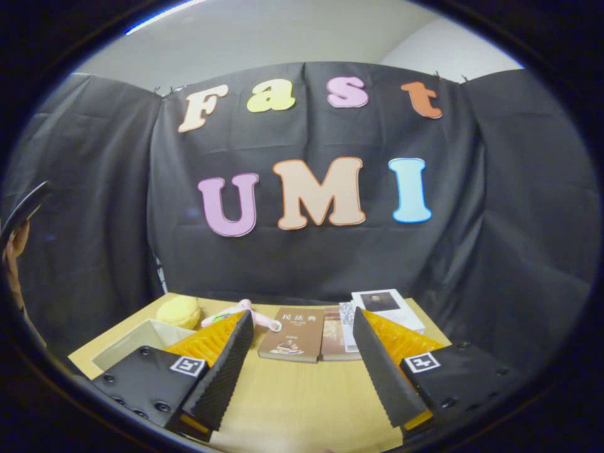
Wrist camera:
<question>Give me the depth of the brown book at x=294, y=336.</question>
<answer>0.527 m.</answer>
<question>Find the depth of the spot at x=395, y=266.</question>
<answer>0.819 m.</answer>
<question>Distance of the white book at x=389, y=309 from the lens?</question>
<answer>0.518 m.</answer>
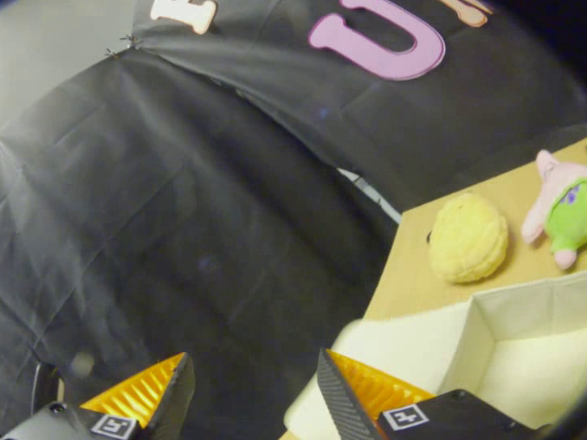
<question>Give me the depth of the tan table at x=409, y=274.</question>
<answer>0.574 m.</answer>
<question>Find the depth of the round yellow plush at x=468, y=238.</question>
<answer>0.373 m.</answer>
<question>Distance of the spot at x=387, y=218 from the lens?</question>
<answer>0.949 m.</answer>
